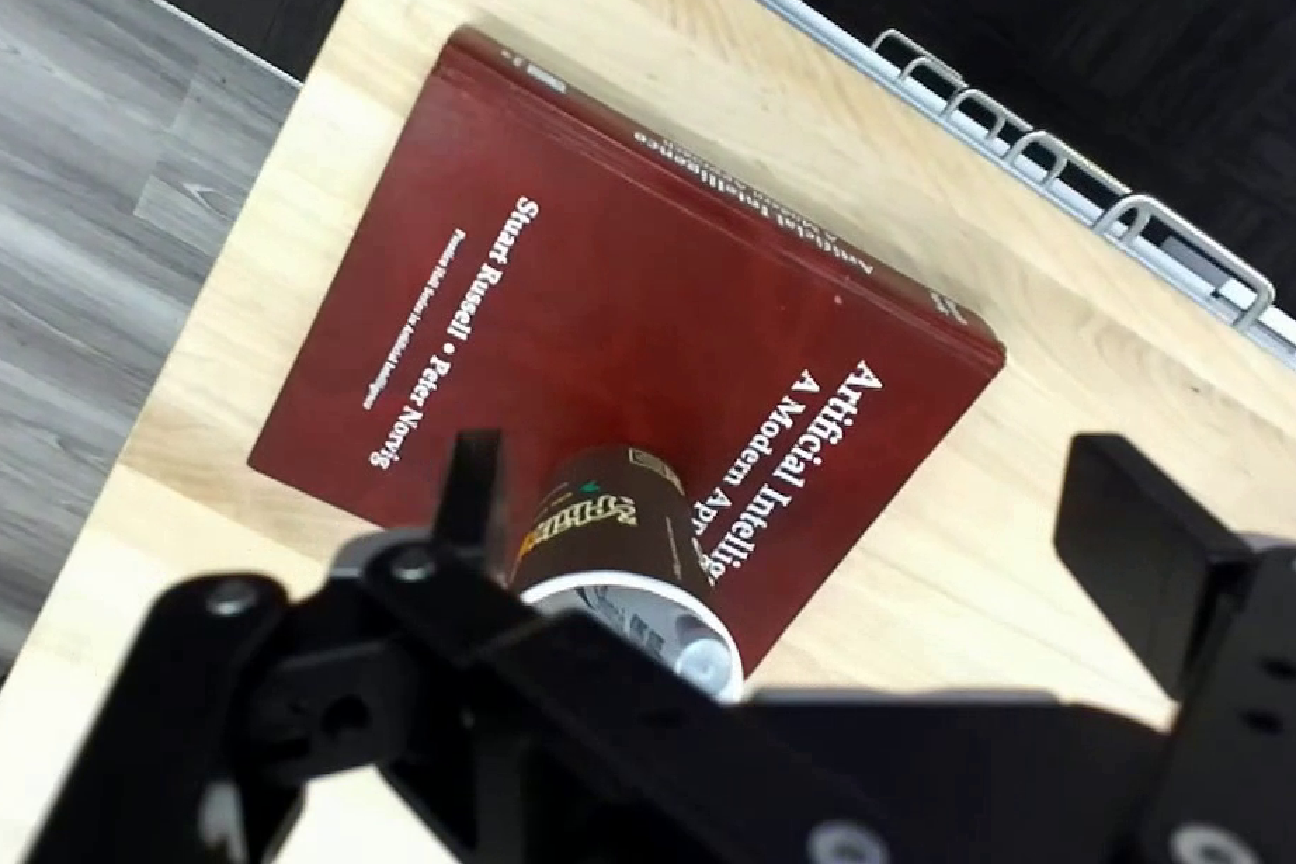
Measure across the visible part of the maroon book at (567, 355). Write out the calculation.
Actual size ≈ 24.0 cm
Endpoints: (351, 242), (875, 516)
Apparent size = √((875 - 351)² + (516 - 242)²) = 591 px
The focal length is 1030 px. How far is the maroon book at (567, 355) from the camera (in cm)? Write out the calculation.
Depth = focal length · actual size / apparent size = 1030 · 24.0 / 591 = 41.8 cm
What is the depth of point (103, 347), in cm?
144.3
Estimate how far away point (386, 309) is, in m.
0.40
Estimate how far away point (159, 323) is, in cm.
142.2
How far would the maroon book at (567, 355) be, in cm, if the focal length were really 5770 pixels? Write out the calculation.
Depth = focal length · actual size / apparent size = 5770 · 24.0 / 591 = 234.3 cm
